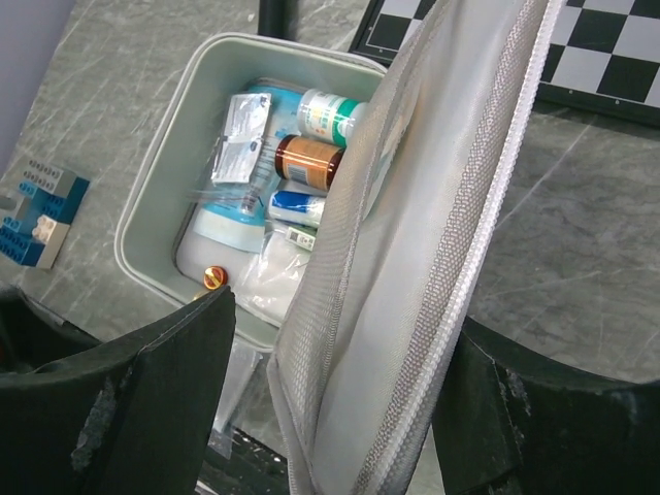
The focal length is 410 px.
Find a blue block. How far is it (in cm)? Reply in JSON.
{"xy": [22, 248], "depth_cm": 50.2}
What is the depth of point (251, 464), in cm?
39.7
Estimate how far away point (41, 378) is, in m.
0.06
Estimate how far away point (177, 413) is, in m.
0.10
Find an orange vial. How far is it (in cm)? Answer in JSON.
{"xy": [305, 160], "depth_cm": 37.3}
